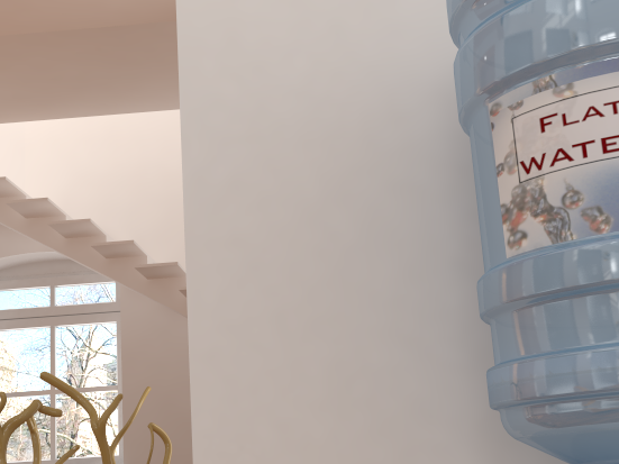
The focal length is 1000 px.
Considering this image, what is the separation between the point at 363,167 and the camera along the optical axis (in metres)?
1.38

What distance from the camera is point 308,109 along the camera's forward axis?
1397 mm

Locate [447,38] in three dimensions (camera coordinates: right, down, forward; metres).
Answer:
(0.20, -0.27, 1.41)

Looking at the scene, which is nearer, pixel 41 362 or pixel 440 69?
pixel 440 69

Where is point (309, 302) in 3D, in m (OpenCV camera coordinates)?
(0.00, 0.09, 1.34)

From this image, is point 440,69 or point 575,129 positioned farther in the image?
point 440,69

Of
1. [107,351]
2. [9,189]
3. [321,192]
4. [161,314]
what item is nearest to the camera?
[321,192]

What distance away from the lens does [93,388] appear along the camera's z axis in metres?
8.07

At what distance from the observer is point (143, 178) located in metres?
8.09

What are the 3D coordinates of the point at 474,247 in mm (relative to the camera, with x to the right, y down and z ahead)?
(222, 21, 1343)

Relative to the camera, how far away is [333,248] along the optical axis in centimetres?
135

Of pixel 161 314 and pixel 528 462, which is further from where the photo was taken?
pixel 161 314

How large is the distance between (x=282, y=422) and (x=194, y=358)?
0.14 metres

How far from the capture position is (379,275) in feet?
4.40

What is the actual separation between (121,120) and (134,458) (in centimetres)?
273

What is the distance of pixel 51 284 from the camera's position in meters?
8.27

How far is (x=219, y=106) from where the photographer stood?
1405mm

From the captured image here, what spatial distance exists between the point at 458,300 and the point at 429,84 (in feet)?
1.01

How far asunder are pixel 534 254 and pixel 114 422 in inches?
363

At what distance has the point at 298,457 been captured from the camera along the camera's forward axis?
1291 millimetres

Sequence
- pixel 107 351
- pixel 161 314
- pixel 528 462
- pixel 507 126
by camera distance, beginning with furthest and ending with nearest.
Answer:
pixel 107 351
pixel 161 314
pixel 528 462
pixel 507 126

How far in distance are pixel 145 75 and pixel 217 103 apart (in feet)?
16.5

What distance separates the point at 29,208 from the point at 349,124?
19.9 ft
